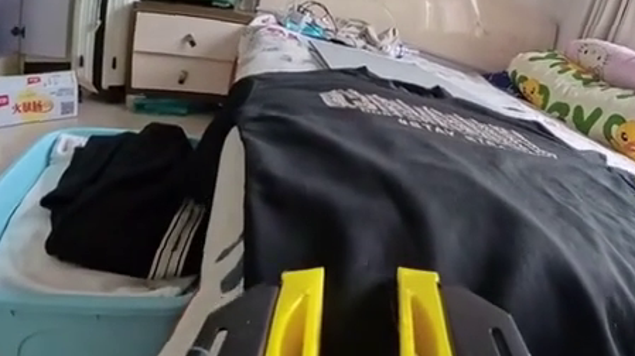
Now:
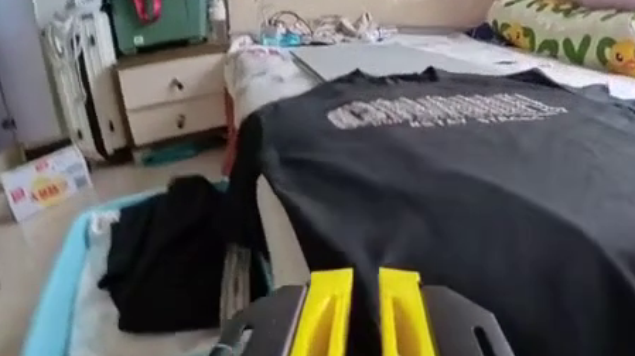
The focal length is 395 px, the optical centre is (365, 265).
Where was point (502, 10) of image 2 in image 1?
[525, 63]
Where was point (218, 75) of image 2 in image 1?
[232, 44]
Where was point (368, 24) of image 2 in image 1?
[392, 39]
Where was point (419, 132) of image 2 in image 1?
[405, 128]
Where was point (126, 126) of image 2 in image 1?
[128, 66]
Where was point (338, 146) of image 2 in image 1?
[320, 117]
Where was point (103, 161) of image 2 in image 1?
[95, 94]
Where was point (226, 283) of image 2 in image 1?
[169, 237]
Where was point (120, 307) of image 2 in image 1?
[54, 228]
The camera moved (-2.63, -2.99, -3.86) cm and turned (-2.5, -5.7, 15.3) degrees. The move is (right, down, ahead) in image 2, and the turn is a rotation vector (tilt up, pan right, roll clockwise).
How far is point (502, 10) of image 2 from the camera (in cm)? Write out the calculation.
In image 1: (525, 63)
Lens distortion: too large to triangulate
Estimated depth ≈ 216.9 cm
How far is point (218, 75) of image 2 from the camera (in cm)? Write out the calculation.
In image 1: (232, 44)
Lens distortion: too large to triangulate
Estimated depth ≈ 195.4 cm
